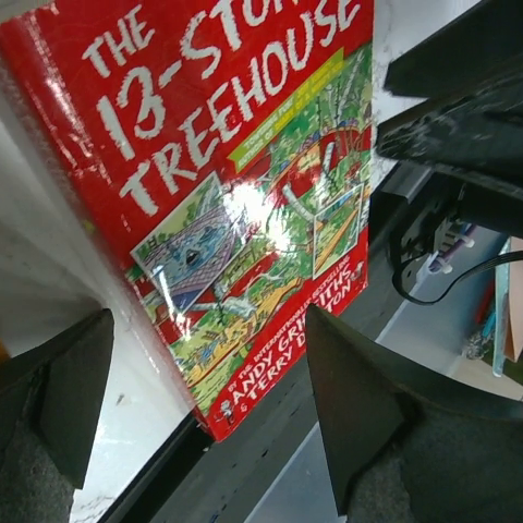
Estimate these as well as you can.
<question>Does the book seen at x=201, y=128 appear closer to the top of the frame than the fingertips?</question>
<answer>Yes.</answer>
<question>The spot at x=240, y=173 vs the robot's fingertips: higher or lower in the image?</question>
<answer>Higher.</answer>
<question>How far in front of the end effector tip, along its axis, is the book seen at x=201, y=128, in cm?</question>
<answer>About 3.0 cm.</answer>
